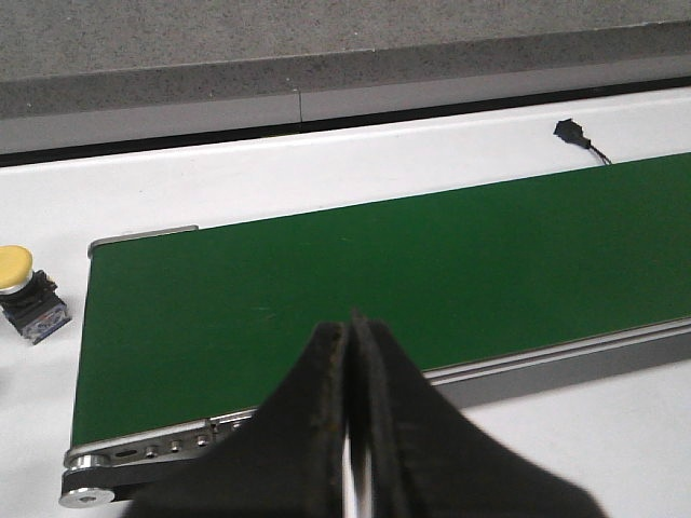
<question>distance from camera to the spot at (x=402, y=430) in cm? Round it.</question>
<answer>7 cm</answer>
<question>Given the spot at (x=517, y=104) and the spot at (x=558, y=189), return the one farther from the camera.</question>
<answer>the spot at (x=517, y=104)</answer>
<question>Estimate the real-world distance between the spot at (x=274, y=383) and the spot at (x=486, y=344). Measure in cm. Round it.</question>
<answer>14 cm</answer>
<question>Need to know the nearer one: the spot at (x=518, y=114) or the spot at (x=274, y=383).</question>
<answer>the spot at (x=274, y=383)</answer>
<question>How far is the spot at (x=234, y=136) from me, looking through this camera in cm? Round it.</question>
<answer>58 cm</answer>
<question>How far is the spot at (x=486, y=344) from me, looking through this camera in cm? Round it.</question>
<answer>34 cm</answer>
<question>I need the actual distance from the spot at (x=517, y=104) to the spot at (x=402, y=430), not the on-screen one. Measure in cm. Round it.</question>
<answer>61 cm</answer>
